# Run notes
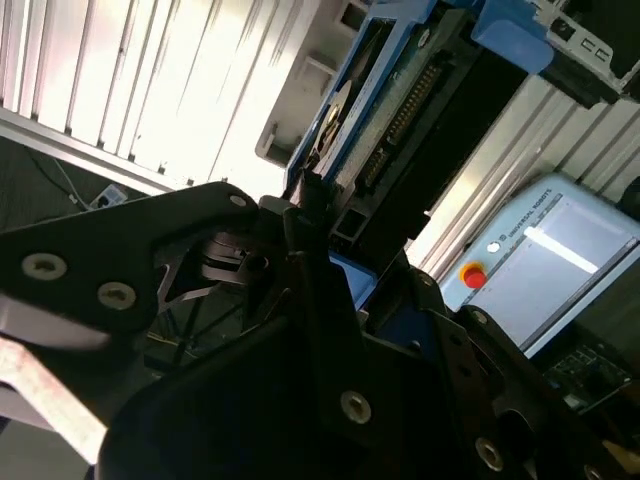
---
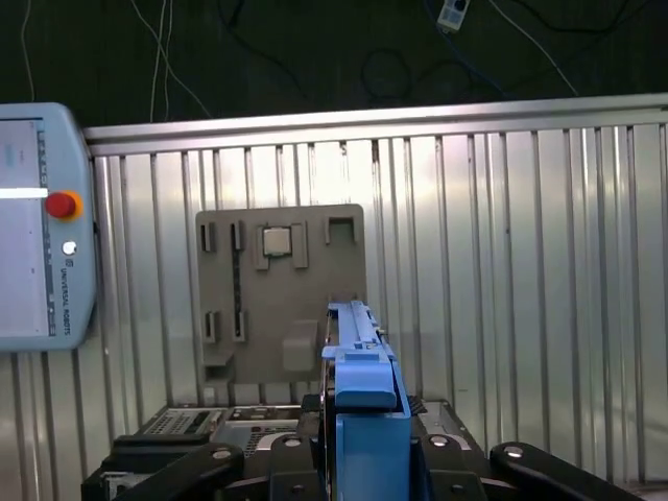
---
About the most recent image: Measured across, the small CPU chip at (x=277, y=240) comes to 3.3cm.
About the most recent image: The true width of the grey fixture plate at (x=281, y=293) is 20.5cm.
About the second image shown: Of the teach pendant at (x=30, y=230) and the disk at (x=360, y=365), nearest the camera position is the disk.
